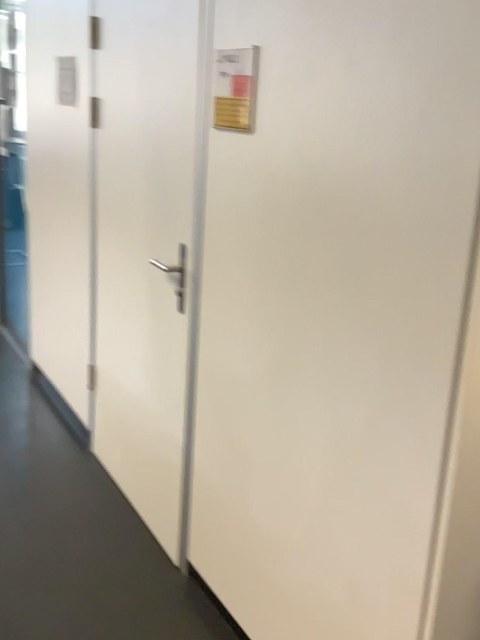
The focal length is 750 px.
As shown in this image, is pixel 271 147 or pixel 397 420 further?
pixel 271 147

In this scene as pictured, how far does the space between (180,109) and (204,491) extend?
1236mm

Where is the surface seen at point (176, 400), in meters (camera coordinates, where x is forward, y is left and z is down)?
(2.51, 0.21, 0.27)

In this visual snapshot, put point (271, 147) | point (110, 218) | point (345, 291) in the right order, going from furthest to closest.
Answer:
1. point (110, 218)
2. point (271, 147)
3. point (345, 291)

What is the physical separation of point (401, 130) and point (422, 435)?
0.60 m

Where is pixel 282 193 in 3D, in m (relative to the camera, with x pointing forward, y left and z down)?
(1.87, -0.11, -0.32)

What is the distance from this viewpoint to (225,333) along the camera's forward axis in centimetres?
218

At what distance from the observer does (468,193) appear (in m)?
1.31

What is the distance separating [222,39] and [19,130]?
1.92 m

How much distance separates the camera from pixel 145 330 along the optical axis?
8.84 feet

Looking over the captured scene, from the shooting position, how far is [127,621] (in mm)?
2339

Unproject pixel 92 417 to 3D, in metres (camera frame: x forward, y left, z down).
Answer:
(3.40, 0.67, 0.44)

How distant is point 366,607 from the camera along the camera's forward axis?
1698mm

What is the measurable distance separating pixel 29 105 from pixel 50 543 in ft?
6.80

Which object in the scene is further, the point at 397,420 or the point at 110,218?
the point at 110,218

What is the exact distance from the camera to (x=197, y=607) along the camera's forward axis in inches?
95.5

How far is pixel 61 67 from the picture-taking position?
361 cm

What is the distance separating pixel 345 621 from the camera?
177cm

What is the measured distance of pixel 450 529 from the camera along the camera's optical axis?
1.54 metres

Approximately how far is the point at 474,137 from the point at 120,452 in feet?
7.05

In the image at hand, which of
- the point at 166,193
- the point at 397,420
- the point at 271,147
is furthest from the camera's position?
the point at 166,193

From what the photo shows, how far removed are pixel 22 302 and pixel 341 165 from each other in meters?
2.82

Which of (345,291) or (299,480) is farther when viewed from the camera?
(299,480)
